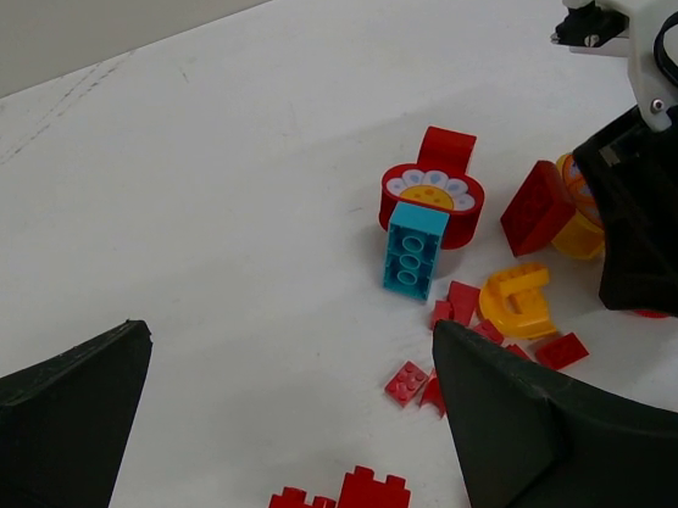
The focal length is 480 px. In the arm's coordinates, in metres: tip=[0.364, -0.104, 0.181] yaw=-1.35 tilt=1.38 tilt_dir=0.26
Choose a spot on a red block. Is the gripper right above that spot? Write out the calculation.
Red block: pixel (542, 207)
Going straight down, the gripper lands at: (344, 430)
Offset right in the picture ~ 0.129 m
Offset up in the picture ~ 0.115 m
Picture right, in the arm's axes = (cos(yaw), sin(yaw)) = (cos(-1.35), sin(-1.35)) = (0.219, -0.976)
Picture up, in the arm's axes = (-sin(yaw), cos(yaw)) = (0.976, 0.219)
Move = offset right * picture right + offset up * picture up = 0.129 * (0.219, -0.976) + 0.115 * (0.976, 0.219) = (0.140, -0.101) m
New position = tip + move = (0.364, -0.104) + (0.140, -0.101) = (0.504, -0.205) m
Distance to move = sqrt(0.140**2 + (-0.101)**2) = 0.173 m
Lined up (within 0.02 m)? 0.173 >= 0.02, so no
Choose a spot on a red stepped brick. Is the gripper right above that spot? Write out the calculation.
Red stepped brick: pixel (406, 384)
Going straight down, the gripper lands at: (344, 430)
Offset right in the picture ~ 0.040 m
Offset up in the picture ~ 0.024 m
Picture right, in the arm's axes = (cos(yaw), sin(yaw)) = (cos(-1.35), sin(-1.35)) = (0.219, -0.976)
Picture up, in the arm's axes = (-sin(yaw), cos(yaw)) = (0.976, 0.219)
Move = offset right * picture right + offset up * picture up = 0.040 * (0.219, -0.976) + 0.024 * (0.976, 0.219) = (0.032, -0.034) m
New position = tip + move = (0.364, -0.104) + (0.032, -0.034) = (0.396, -0.138) m
Distance to move = sqrt(0.032**2 + (-0.034)**2) = 0.047 m
Lined up (within 0.02 m)? 0.047 >= 0.02, so no
